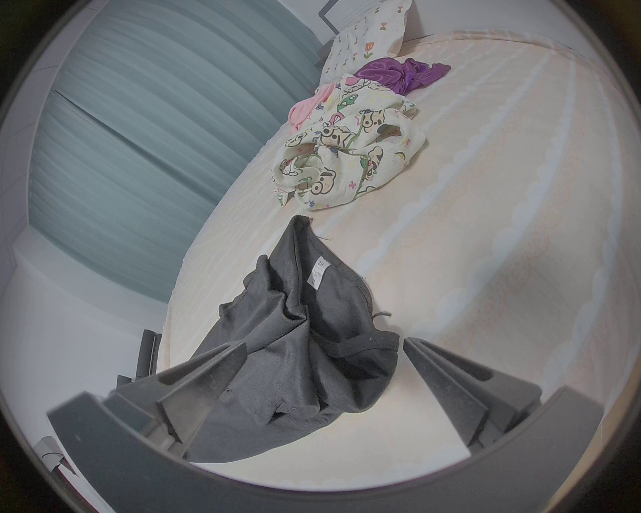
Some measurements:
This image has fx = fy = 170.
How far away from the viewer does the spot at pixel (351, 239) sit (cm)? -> 17.5 centimeters
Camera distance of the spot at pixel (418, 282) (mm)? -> 115 millimeters
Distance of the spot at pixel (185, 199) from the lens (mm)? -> 1267 millimeters
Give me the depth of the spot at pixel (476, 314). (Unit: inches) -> 3.2 inches
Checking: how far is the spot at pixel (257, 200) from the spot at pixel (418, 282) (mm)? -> 439 millimeters
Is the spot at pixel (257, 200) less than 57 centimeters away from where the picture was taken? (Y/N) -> Y
